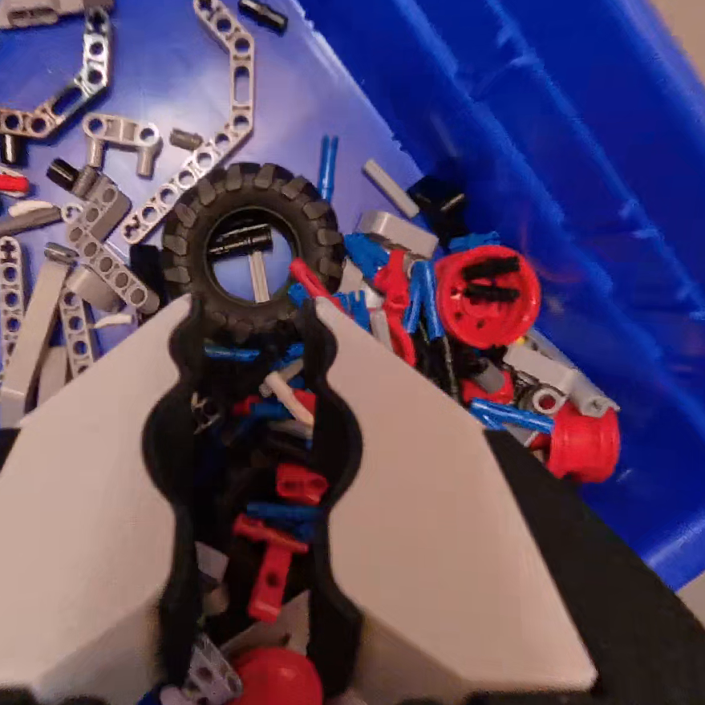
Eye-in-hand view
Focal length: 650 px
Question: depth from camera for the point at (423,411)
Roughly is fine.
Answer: 10 cm

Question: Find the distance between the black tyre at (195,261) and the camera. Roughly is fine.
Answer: 18 cm

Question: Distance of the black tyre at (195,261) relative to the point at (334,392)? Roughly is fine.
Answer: 10 cm

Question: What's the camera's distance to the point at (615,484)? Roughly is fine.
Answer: 23 cm

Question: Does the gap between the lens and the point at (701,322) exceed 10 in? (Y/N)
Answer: N

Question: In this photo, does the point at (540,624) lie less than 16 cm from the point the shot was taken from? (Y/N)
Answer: Y

